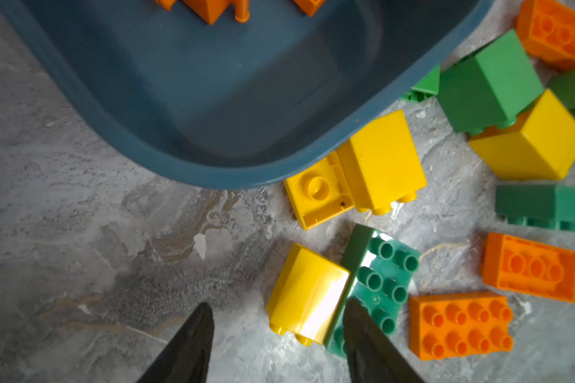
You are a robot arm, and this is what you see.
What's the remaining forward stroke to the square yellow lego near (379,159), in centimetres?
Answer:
4.5 centimetres
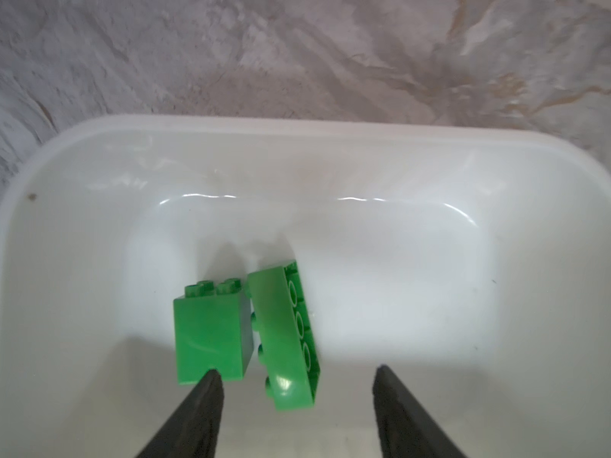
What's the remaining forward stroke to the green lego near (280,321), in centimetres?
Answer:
3.2 centimetres
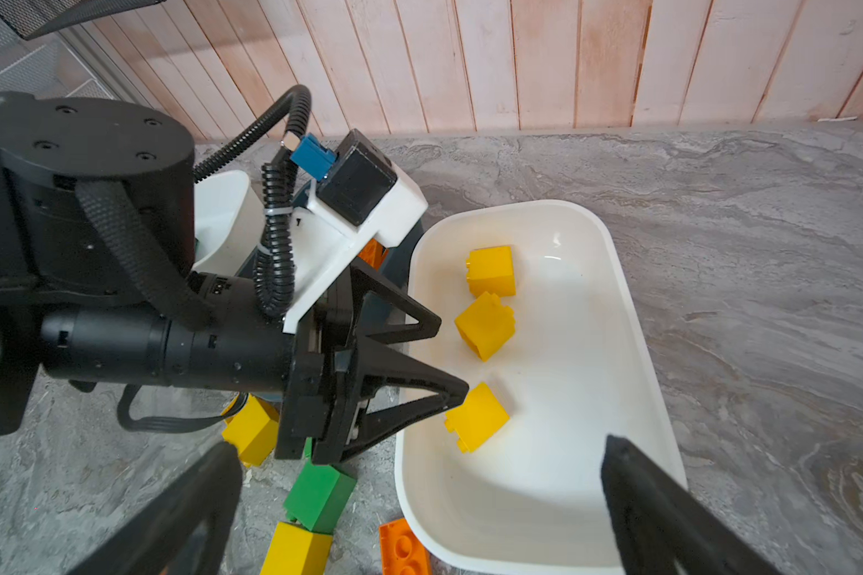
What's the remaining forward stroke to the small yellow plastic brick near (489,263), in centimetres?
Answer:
24.1 centimetres
